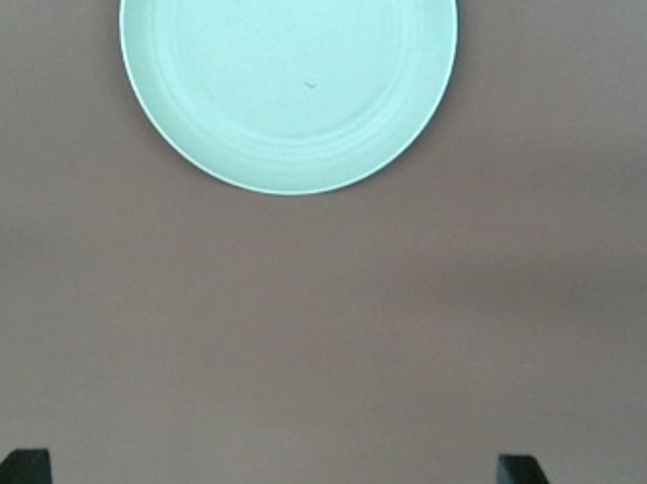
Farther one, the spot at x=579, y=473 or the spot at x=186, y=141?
the spot at x=579, y=473
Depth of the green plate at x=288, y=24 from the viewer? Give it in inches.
around 20.2in
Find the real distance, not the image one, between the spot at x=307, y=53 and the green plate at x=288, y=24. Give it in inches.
around 0.9in
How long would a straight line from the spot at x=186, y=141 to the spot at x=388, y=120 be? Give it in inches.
around 5.6in
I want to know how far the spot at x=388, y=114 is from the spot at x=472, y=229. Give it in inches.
around 4.3in
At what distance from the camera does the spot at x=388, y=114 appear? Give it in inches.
around 20.7in
